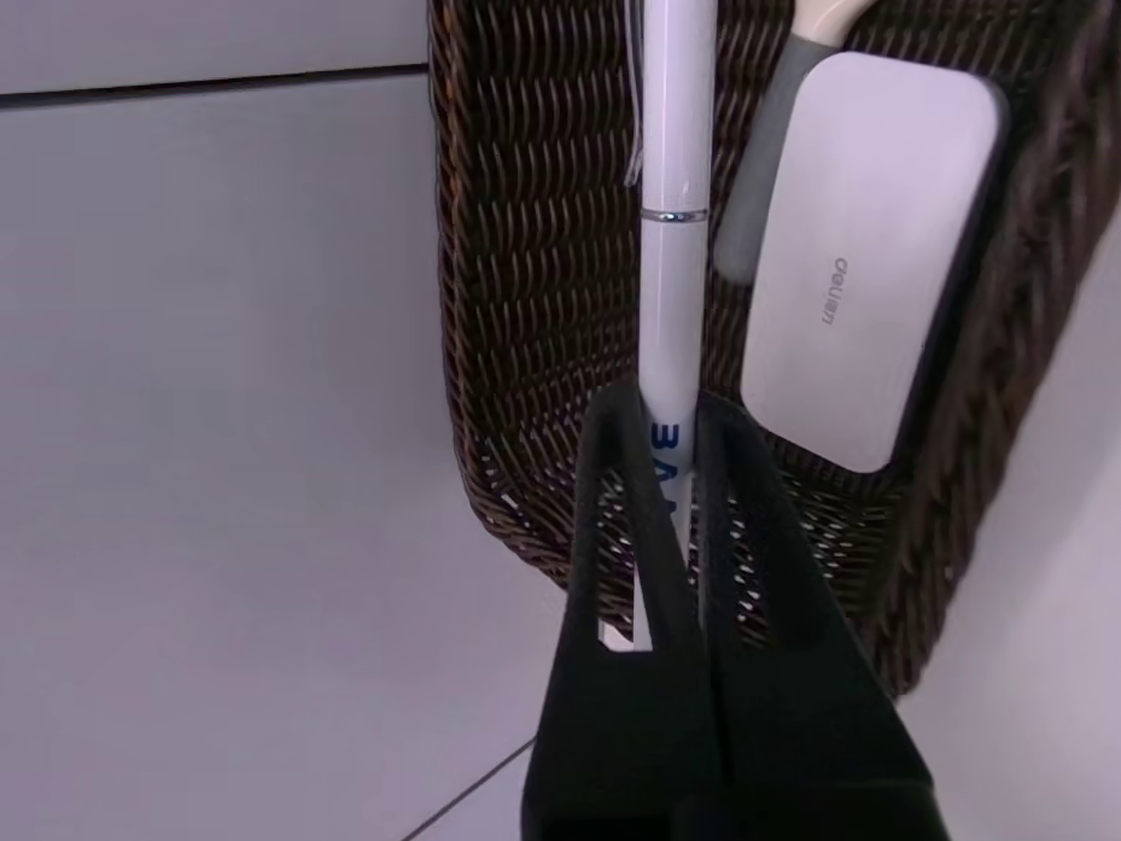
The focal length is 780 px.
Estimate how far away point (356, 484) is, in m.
0.303
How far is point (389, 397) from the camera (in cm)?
29.7
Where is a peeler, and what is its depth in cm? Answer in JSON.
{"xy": [766, 169], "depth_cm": 25.1}
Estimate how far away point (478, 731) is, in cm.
44.7
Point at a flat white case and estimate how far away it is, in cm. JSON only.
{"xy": [868, 264], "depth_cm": 23.2}
